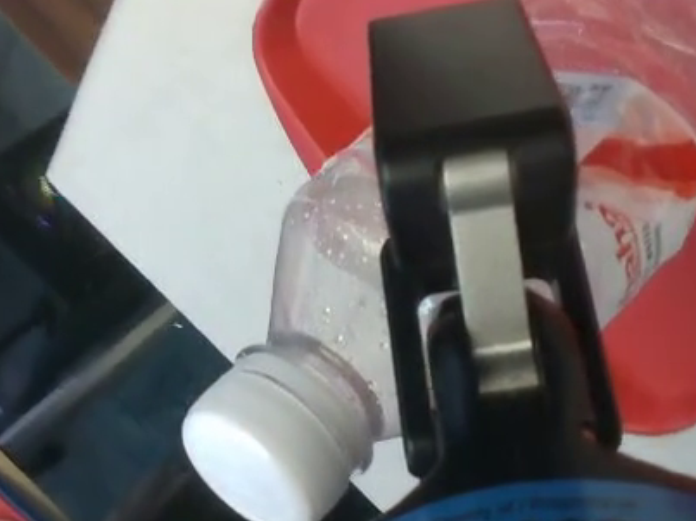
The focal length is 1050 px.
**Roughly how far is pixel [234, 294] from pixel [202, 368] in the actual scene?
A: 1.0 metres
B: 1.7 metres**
B

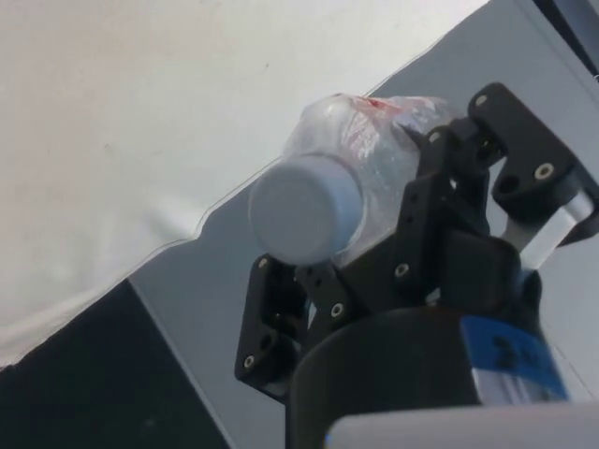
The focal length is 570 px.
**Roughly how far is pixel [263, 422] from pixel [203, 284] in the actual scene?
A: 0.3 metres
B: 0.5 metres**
A

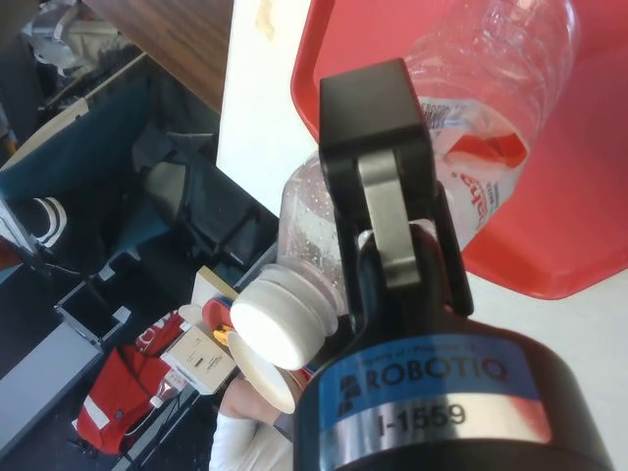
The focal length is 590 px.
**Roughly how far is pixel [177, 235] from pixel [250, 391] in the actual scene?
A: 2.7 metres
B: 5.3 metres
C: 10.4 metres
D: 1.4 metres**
D

